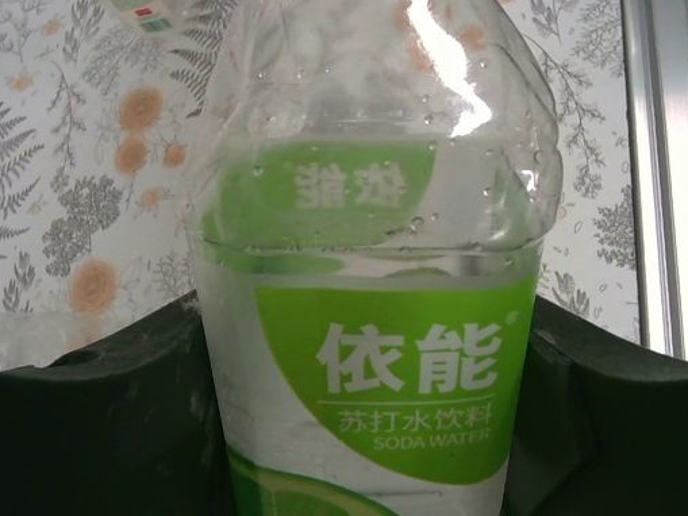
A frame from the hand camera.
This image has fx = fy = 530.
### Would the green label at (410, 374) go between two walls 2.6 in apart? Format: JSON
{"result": true}

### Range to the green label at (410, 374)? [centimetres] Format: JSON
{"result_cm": 7.4}

